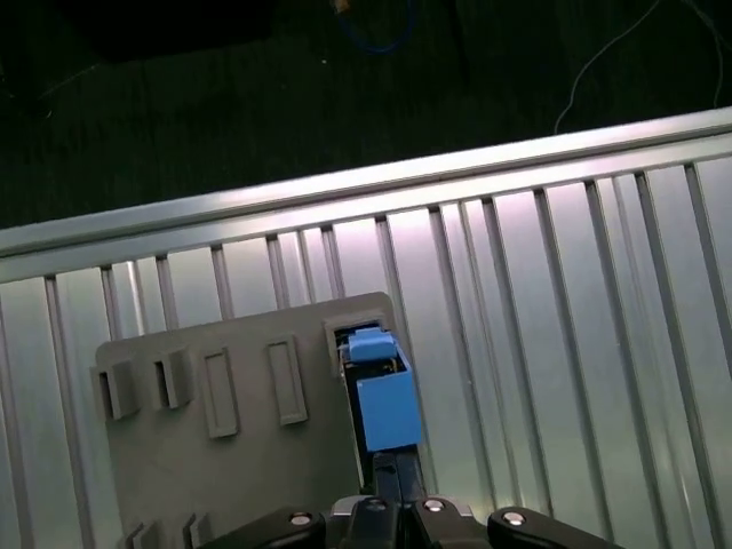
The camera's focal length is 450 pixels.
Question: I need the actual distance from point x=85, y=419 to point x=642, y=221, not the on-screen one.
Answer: My estimate is 426 mm.

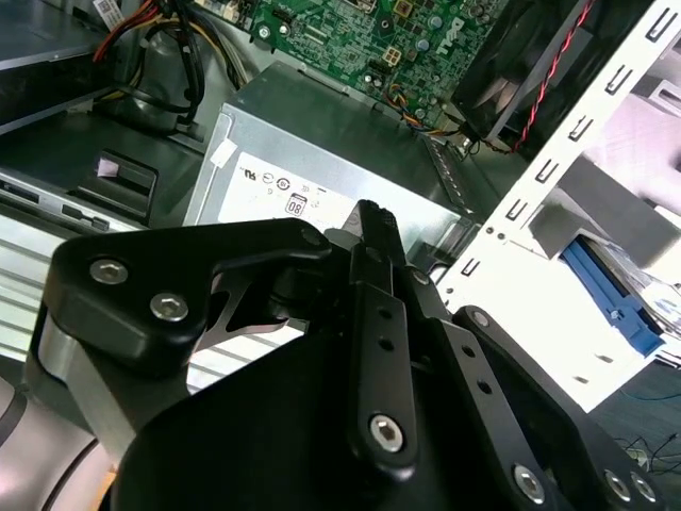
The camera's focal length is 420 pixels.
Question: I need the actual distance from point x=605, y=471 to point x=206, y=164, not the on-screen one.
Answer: My estimate is 196 mm.

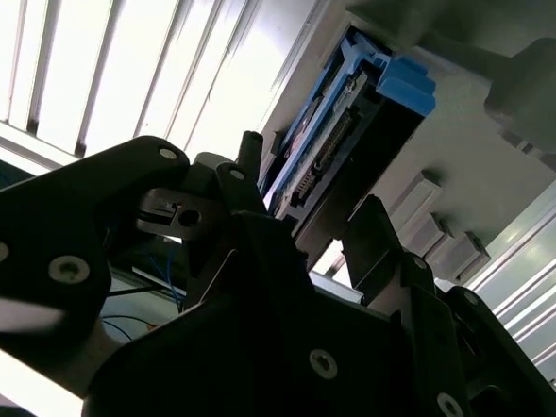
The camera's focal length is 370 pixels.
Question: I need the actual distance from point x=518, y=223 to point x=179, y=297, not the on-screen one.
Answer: My estimate is 1151 mm.

